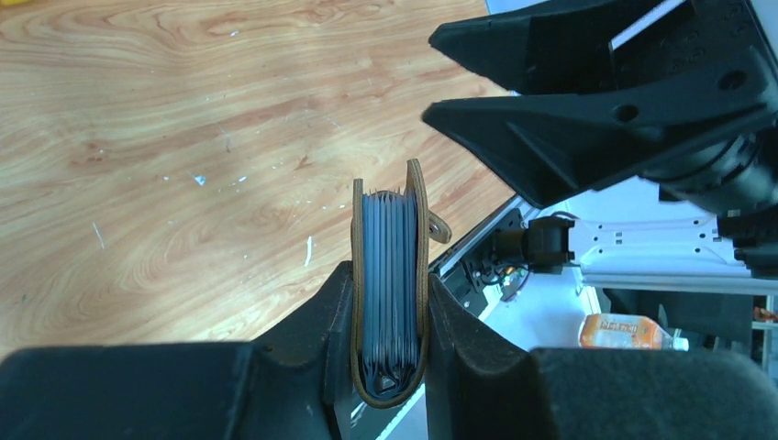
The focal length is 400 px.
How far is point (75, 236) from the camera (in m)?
0.307
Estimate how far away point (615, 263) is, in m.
0.910
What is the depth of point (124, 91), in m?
0.335
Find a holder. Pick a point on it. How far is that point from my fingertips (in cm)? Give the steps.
Where the fingertips would meet: at (394, 273), depth ≈ 14.9 cm
Holder: at (389, 230), depth ≈ 12.2 cm
Forward = object depth - fingertip depth = 12.2 - 14.9 = -2.7 cm
Right of the fingertips ≈ -0.1 cm
Down from the fingertips ≈ -1.7 cm
Straight-line distance = √(forward² + right² + down²) = √((-2.7)² + (-0.1)² + (-1.7)²) = 3.2 cm
